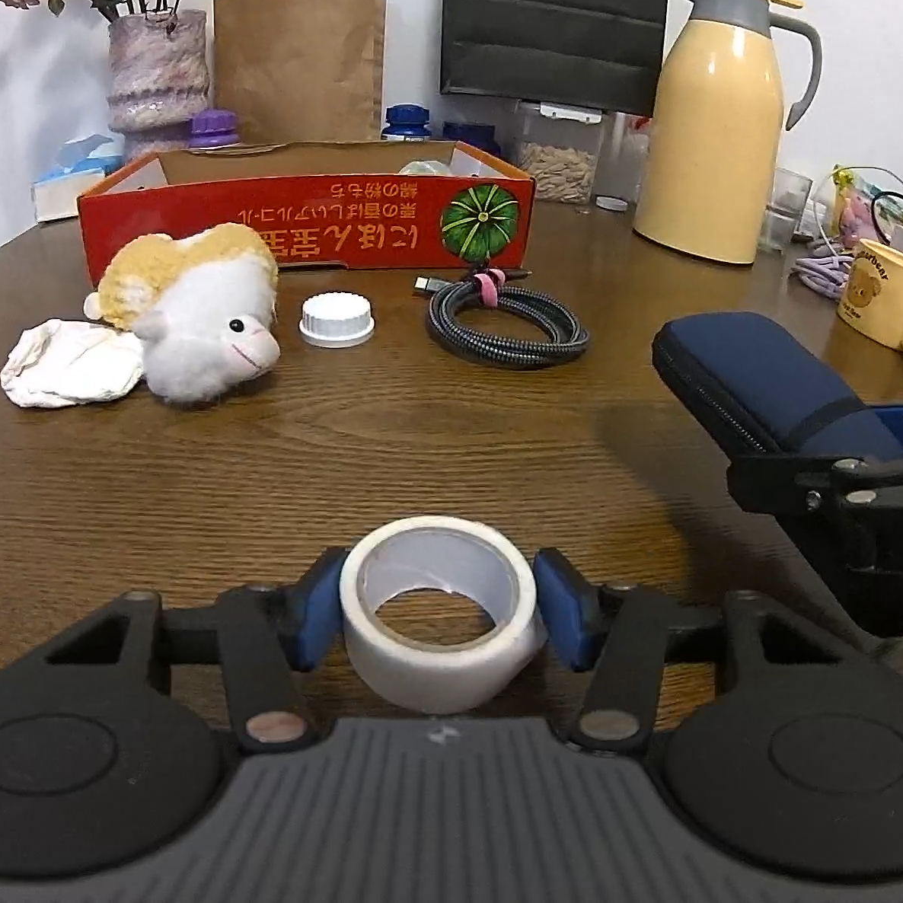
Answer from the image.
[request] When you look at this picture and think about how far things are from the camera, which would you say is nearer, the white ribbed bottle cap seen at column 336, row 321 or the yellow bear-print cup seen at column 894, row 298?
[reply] the white ribbed bottle cap
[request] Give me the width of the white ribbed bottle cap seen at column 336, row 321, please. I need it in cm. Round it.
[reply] 4 cm
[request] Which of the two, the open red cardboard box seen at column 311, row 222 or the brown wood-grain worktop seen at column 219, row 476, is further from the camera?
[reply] the open red cardboard box
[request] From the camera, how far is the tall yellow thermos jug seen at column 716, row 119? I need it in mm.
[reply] 442 mm
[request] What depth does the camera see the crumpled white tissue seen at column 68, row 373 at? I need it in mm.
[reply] 236 mm
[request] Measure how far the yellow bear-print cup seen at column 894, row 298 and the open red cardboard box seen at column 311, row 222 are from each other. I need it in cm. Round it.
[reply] 48 cm
